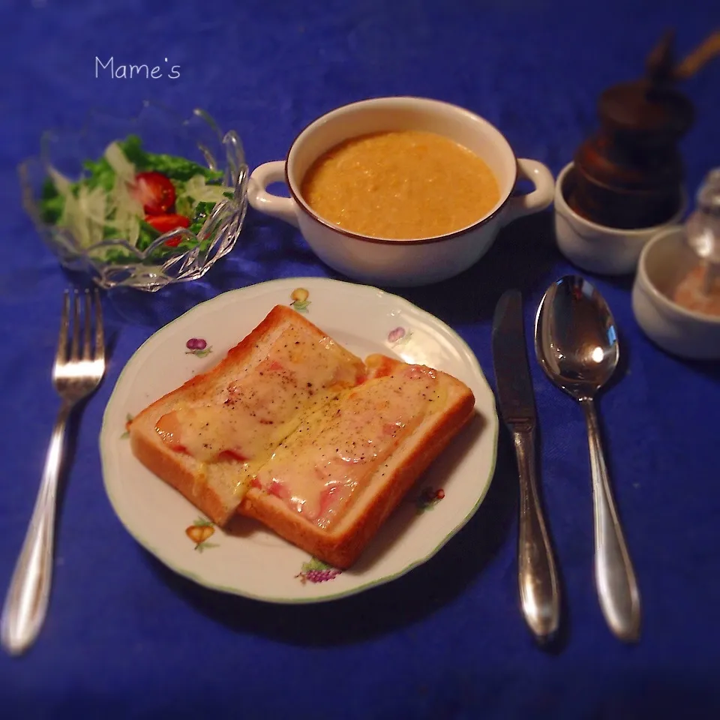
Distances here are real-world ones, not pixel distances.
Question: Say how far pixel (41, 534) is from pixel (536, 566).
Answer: Roughly 0.236 meters.

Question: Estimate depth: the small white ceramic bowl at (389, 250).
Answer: Roughly 0.517 meters from the viewpoint.

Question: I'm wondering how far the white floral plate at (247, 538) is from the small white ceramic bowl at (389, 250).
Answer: My estimate is 0.171 meters.

